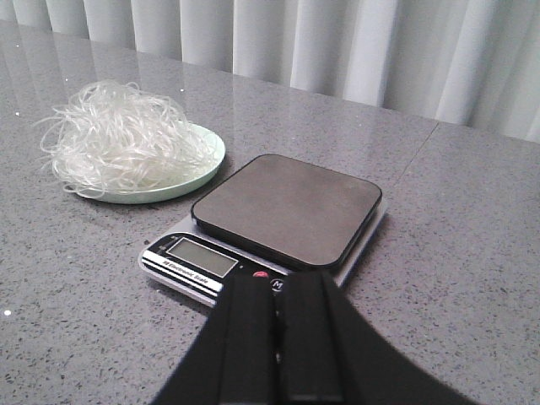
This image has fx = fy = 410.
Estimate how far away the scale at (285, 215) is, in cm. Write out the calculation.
Physical span ≈ 22.0 cm
Edge pixels: (150, 244), (386, 207)
Apparent span = √((386 − 150)² + (244 − 207)²) = 239 px
Distance = focal length × physical span ÷ apparent span = 410 × 22.0 ÷ 239 = 37.7 cm
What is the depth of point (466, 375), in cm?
27.5
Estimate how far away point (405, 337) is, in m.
0.299
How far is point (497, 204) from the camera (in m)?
0.460
